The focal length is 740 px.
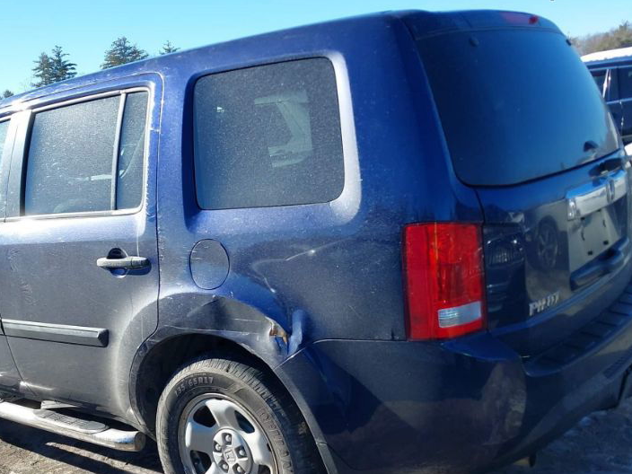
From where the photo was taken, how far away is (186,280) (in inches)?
112

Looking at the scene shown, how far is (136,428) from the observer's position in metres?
3.26

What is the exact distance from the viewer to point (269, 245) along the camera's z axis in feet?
8.59

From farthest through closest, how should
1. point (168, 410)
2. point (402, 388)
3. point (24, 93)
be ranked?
point (24, 93) → point (168, 410) → point (402, 388)

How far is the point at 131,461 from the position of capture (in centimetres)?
388

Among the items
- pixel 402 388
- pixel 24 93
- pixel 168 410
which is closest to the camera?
pixel 402 388

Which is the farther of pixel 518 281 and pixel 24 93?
pixel 24 93

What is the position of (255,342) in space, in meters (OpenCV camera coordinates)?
(-0.22, 0.38, 2.64)

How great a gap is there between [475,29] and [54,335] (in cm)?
224

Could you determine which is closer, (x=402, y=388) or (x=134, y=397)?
(x=402, y=388)

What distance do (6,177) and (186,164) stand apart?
126 cm

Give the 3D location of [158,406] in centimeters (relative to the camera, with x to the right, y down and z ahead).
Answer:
(-67, 72, 305)

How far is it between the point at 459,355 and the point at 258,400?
2.50 feet

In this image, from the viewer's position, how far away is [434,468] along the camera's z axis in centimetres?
252

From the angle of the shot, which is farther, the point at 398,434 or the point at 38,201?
the point at 38,201

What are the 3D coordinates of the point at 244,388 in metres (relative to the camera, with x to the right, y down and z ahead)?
(-0.26, 0.56, 2.70)

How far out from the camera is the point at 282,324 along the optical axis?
8.47 feet

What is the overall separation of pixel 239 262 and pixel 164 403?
745 mm

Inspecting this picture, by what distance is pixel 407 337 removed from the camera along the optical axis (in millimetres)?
2398

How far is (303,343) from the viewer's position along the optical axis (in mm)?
2538

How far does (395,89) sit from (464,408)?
41.7 inches

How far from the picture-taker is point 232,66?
2.87 metres

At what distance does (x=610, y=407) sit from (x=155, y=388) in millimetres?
1857
